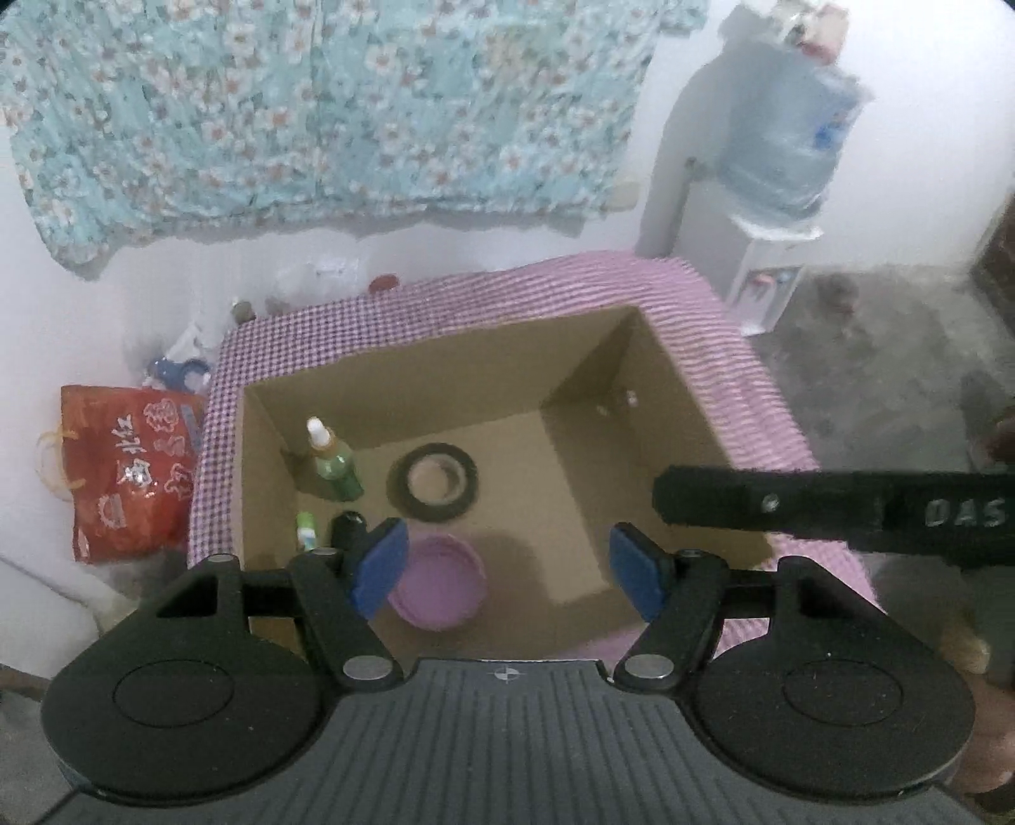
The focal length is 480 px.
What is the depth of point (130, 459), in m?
0.580
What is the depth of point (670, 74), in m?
0.735
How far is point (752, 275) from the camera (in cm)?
93.6
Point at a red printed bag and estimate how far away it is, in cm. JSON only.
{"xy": [127, 470], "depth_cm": 56.5}
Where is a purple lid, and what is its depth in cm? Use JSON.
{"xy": [438, 584], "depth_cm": 32.9}
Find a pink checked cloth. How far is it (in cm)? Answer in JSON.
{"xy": [571, 286], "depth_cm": 50.1}
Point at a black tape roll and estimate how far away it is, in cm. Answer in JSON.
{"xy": [397, 476], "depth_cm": 36.4}
